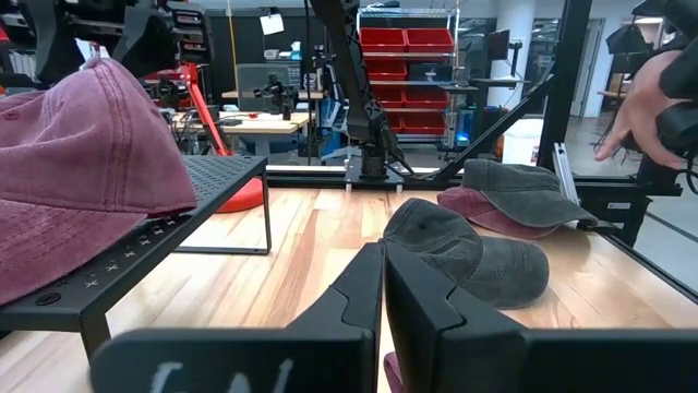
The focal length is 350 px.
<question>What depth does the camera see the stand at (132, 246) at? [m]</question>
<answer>0.23 m</answer>
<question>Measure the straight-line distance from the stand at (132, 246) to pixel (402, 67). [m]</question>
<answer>4.73 m</answer>
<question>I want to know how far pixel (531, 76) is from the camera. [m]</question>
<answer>4.17 m</answer>
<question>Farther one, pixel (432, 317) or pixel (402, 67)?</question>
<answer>pixel (402, 67)</answer>
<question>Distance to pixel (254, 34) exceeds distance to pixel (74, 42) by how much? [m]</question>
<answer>3.96 m</answer>
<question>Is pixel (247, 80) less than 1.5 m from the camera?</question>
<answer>no</answer>
